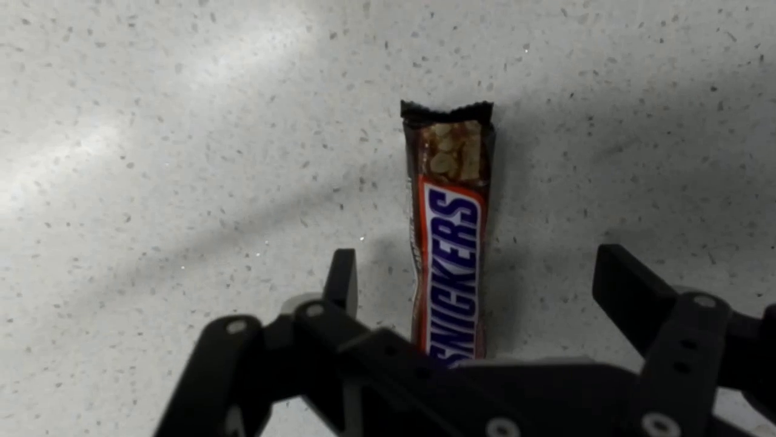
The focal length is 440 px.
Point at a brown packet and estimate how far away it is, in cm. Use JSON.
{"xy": [451, 137], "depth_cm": 15.9}
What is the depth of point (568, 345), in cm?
20.3
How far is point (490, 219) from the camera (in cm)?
19.0
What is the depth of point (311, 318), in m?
0.11
